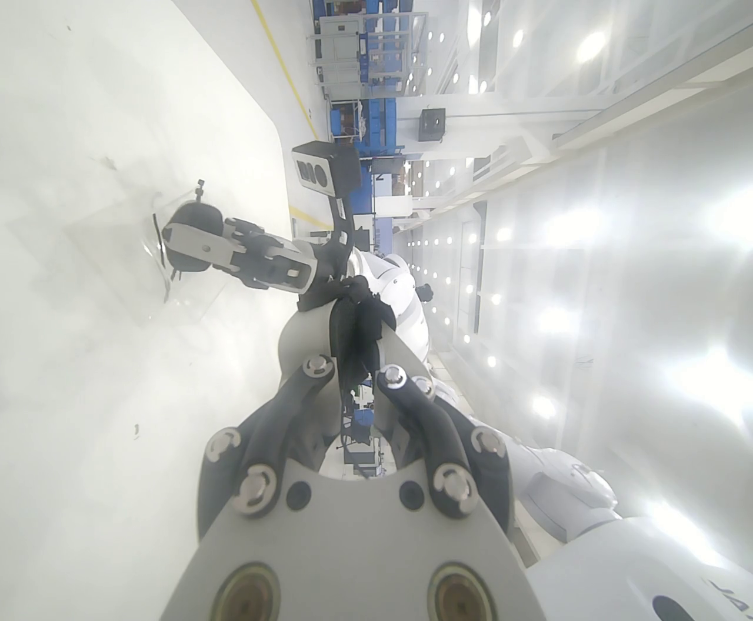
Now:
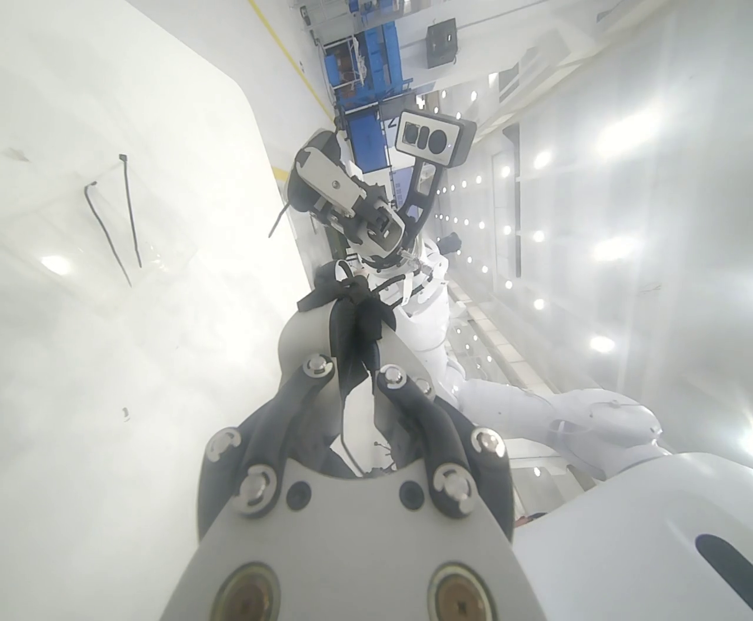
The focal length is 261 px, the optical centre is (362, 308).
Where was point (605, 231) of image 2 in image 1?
[550, 305]
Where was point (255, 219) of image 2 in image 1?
hidden
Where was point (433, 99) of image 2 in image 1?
[418, 166]
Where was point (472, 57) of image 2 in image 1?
[455, 141]
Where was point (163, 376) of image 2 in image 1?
[175, 395]
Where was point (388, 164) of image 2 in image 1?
[373, 211]
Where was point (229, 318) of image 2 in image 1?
[235, 340]
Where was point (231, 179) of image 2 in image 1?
[258, 208]
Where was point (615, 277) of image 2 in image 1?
[556, 346]
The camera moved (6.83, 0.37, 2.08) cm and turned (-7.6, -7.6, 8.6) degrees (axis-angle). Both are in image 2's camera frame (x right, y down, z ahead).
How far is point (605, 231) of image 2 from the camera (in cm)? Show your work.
Same point in image 1: (550, 305)
Lens distortion: small
Without the rotation = (550, 305) rotated by (7.6, 7.6, -8.6) degrees = (607, 233)
Parallax in x = 607 - 605 = 2 px, too small to triangulate
Depth: about 460.1 cm
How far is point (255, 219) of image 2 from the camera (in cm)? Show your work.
Same point in image 1: hidden, so can't triangulate
Depth: about 50.3 cm
